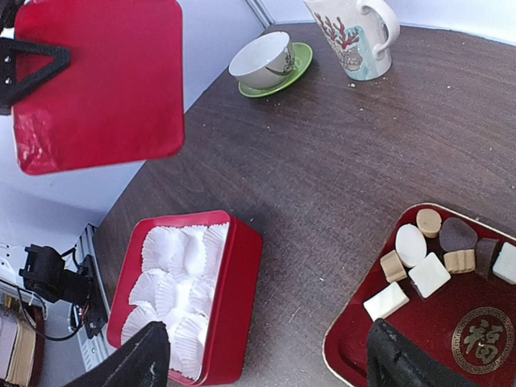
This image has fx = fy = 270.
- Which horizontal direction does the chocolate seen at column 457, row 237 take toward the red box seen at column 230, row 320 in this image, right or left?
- Left
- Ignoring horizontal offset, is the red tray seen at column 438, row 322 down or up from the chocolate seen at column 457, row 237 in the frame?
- Down
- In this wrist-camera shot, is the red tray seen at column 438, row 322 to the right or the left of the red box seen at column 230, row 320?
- Right
